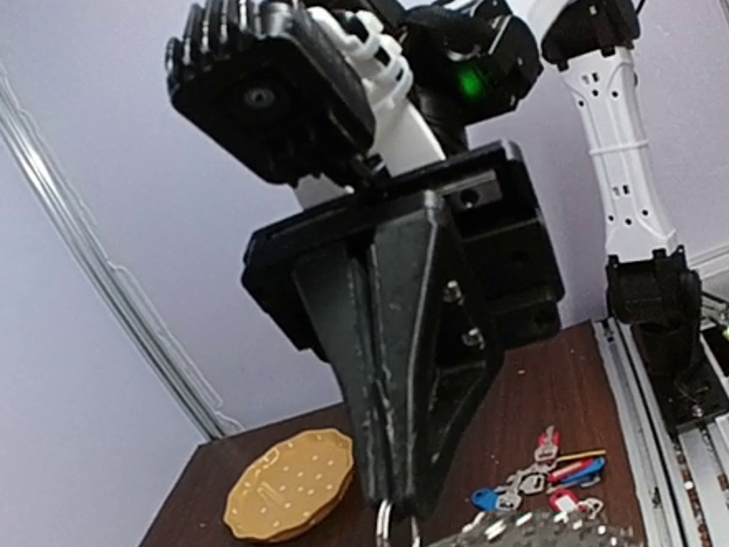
Relative to the camera, the spot at x=357, y=311 sits at a depth of 15.0 cm.
Straight-line distance, the spot at x=665, y=154 to the spot at x=214, y=430: 87.8 cm.
The distance separating the spot at x=357, y=311 and the spot at x=711, y=541 is roughly 38.4 cm.
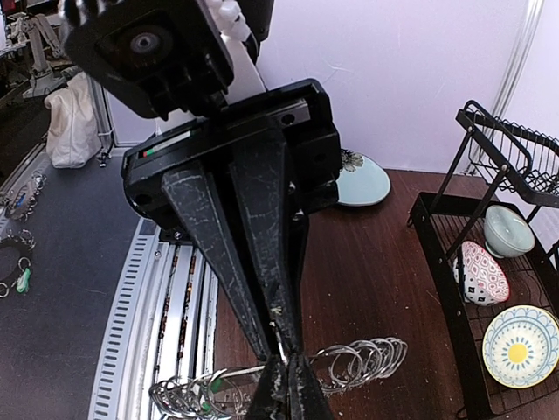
Relative to the camera, the spot at x=60, y=239 sits at a depth of 43.5 cm.
Straight-line distance, the spot at x=468, y=323 to the spot at x=370, y=300: 15.3 cm.
The distance separating the spot at x=352, y=132 and the spot at x=376, y=280 is roughly 38.9 cm.
